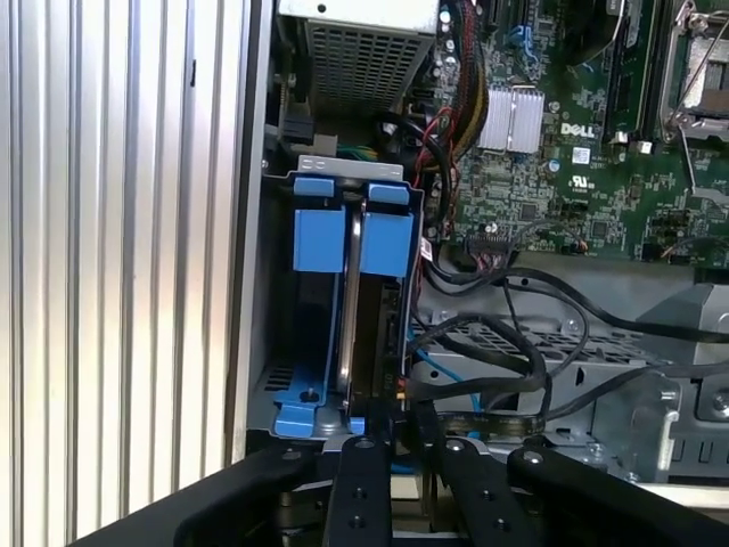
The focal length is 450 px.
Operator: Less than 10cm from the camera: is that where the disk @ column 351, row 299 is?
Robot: no
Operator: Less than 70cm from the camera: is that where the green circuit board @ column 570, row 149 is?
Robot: yes
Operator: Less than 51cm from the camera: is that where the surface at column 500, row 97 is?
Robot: yes
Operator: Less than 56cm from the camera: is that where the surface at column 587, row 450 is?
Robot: yes
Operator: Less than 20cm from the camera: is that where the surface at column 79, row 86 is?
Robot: no
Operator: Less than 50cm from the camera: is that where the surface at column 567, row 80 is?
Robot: yes
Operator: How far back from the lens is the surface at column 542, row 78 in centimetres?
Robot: 32.3cm
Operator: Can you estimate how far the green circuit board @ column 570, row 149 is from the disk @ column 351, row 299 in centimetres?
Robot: 23.1cm
